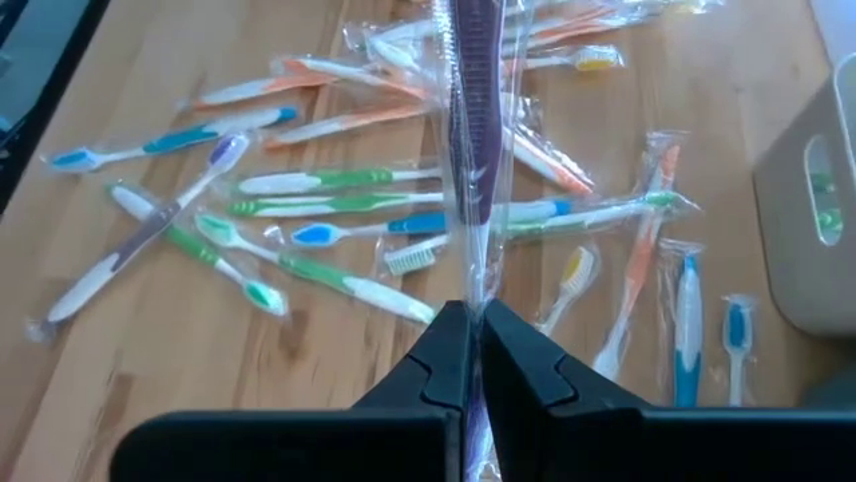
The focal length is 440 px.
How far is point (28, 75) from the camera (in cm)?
37.7
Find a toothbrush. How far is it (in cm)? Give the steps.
Pixel: (78, 161)
Endpoints: (51, 166), (295, 114)
Apparent size = √((295 - 51)² + (166 - 114)²) = 249 px
Real size ≈ 19.7 cm
Distance from the camera = focal length × real size / apparent size = 440 × 19.7 / 249 = 34.8 cm
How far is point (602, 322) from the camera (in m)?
0.257
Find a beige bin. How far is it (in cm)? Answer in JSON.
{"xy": [804, 172], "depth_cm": 23.0}
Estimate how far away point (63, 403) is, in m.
0.268
